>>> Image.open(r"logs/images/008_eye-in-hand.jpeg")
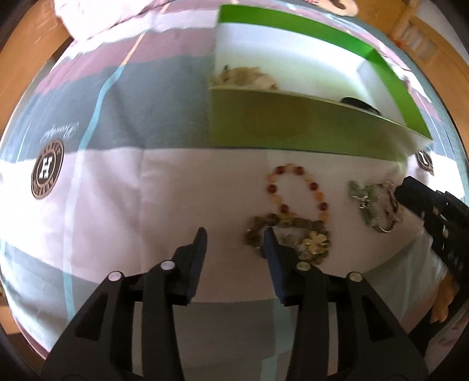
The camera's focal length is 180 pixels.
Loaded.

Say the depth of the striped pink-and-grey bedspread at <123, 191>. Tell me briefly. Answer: That's 0.140 metres.
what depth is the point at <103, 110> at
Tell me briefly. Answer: The camera is 0.163 metres from the point at <103, 110>.
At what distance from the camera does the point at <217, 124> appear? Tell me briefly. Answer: I'd estimate 0.127 metres.
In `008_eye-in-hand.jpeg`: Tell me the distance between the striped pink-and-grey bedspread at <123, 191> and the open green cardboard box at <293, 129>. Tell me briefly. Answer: Estimated: 0.155 metres.
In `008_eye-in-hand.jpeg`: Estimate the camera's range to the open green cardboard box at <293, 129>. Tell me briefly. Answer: Roughly 0.133 metres.
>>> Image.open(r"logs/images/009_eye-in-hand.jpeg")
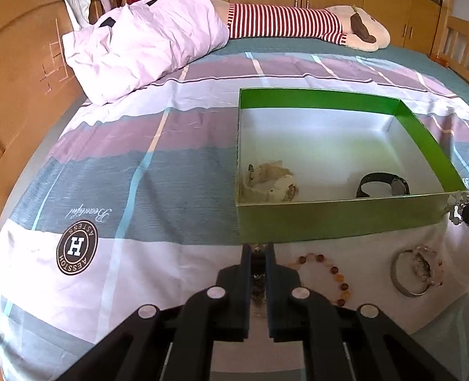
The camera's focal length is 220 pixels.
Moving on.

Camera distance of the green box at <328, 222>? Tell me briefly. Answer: Around 0.195 metres.
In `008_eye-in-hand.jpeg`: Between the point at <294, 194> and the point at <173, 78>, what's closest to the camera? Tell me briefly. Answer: Going with the point at <294, 194>.
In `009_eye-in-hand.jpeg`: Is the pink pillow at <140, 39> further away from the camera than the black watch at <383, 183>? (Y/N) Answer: Y
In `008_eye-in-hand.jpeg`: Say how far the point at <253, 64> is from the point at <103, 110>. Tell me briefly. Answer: Roughly 0.204 metres in a straight line.
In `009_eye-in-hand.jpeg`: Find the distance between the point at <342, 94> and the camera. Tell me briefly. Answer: The camera is 0.293 metres from the point at <342, 94>.
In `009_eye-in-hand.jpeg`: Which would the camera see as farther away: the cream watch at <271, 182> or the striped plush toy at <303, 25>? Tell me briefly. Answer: The striped plush toy, I'd say.
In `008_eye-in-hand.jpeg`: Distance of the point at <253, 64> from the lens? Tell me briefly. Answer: The depth is 0.204 metres.
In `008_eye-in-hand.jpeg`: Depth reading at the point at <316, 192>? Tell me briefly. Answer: It's about 0.157 metres away.
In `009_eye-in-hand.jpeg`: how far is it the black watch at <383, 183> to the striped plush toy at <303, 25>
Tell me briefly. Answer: That's roughly 0.884 metres.
